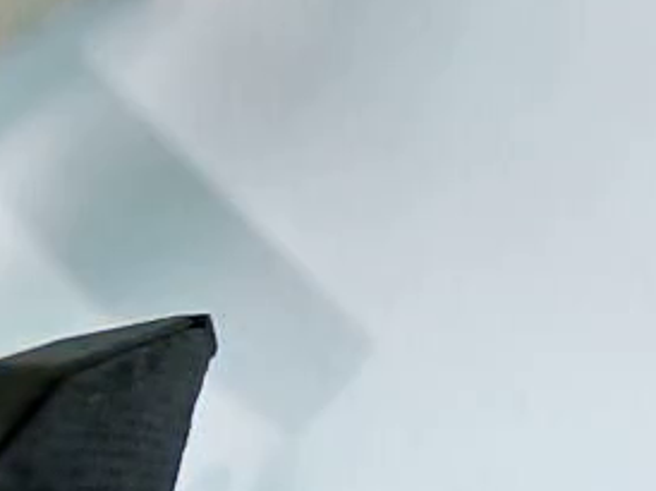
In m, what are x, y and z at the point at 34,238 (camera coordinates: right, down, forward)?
(-0.055, -0.001, 0.151)

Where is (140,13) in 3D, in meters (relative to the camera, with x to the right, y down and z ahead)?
(-0.041, -0.052, 0.177)

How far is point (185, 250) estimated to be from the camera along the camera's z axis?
5.93 inches

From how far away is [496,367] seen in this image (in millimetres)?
137

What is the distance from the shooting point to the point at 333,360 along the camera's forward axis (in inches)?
5.44

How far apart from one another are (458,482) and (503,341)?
1.18 inches

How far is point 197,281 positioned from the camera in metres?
0.15

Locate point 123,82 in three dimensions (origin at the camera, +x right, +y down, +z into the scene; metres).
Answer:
(-0.043, -0.035, 0.168)

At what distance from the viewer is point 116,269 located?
149 millimetres

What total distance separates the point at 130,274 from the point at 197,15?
0.07 metres

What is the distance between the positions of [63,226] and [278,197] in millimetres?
41

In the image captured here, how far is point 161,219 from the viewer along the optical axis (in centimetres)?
15.4

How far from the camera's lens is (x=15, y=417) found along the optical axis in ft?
0.22

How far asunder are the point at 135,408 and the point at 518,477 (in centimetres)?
7.4

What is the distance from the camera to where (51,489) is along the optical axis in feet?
0.23

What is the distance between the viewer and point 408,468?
0.416ft
